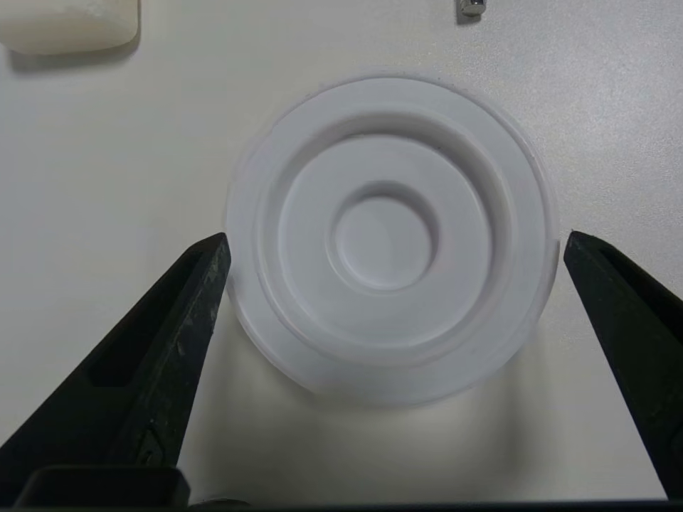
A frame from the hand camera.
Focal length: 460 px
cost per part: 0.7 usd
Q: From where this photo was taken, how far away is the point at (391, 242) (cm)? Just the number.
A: 15.6
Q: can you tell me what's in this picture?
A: a round white object with raised rings and a recessed centre sits on a pale surface between two dark gripper fingers, with parts of two other things at the top edge.
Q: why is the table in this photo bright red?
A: it isn't red, the table surface is a pale off-white.
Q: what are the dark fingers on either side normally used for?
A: gripping and picking things up
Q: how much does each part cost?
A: 0.7 usd
